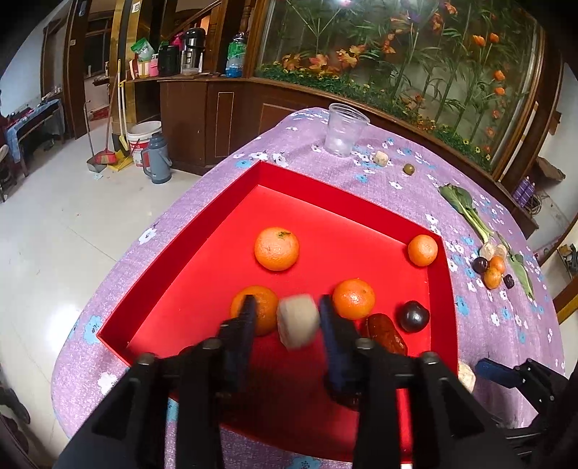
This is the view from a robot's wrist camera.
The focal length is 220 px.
the point at (349, 166) to the point at (360, 320) depth separation = 19 centimeters
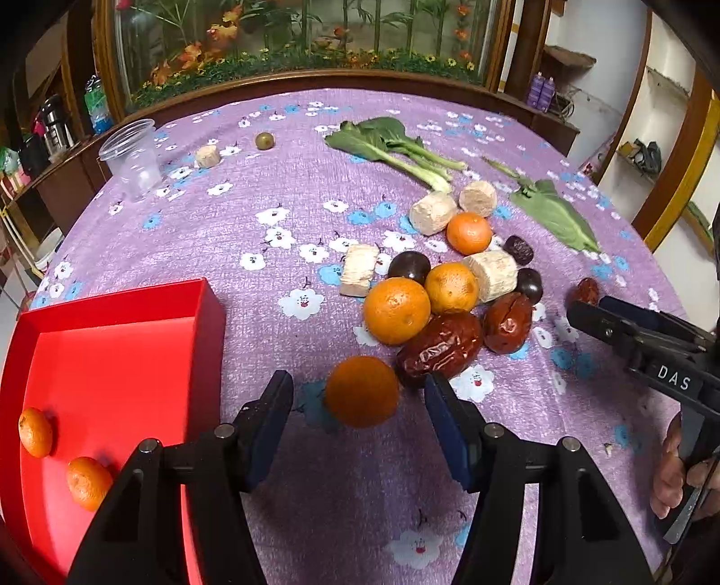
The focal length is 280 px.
the point at (152, 175) to the point at (321, 362) depth separation = 9 centimeters
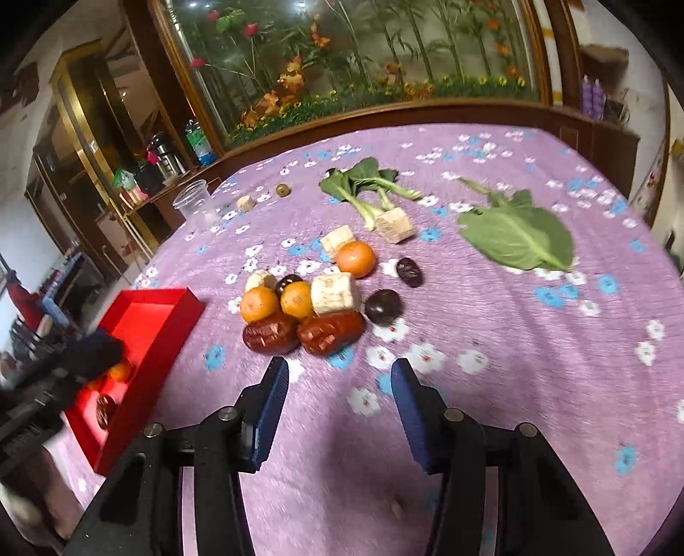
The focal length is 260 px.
the point at (164, 301) to the point at (483, 263) depth separation = 11 centimeters
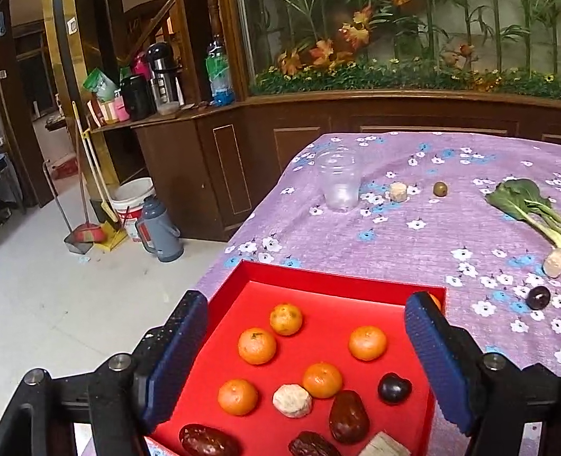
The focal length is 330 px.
the point at (159, 84) to the point at (414, 374) depth separation = 136 centimeters
